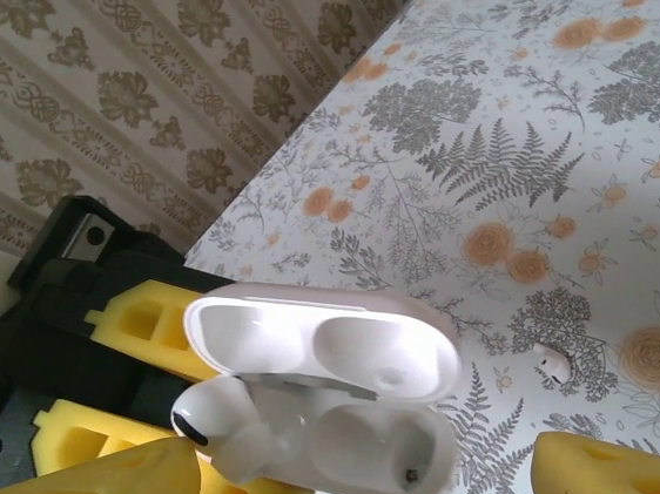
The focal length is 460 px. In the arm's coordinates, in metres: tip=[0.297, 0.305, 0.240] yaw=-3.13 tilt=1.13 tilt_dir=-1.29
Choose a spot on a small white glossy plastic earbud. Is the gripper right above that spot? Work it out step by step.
Small white glossy plastic earbud: at (557, 366)
Spot straight below the gripper: (366, 455)
Gap right in the image ≈ 0.022 m
Gap up in the image ≈ 0.099 m
Image right, in the arm's axes = (cos(yaw), sin(yaw)) = (cos(-3.13), sin(-3.13)) = (-1.000, -0.012)
Image up, in the arm's axes = (-sin(yaw), cos(yaw)) = (0.012, -1.000)
Move = gap right × image right + gap up × image up = 0.022 × (-1.000, -0.012) + 0.099 × (0.012, -1.000) = (-0.021, -0.099) m
Target = tip + move = (0.297, 0.305) + (-0.021, -0.099) = (0.276, 0.206) m
Distance to move = √((-0.021)² + (-0.099)²) = 0.101 m
Lined up (within 0.02 m)? 0.101 ≥ 0.02, so no
